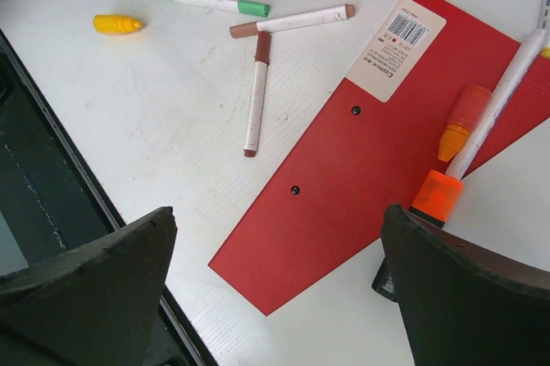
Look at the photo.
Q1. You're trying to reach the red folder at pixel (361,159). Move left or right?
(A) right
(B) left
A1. A

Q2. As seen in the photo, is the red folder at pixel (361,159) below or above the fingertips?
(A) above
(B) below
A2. A

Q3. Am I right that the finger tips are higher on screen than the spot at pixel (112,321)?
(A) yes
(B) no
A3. A

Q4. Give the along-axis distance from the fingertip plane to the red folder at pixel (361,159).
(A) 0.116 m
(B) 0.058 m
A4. A

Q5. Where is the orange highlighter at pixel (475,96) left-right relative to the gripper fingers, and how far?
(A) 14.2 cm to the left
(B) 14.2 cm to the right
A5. B

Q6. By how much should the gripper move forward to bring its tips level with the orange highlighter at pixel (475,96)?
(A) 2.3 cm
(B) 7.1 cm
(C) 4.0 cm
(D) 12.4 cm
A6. D

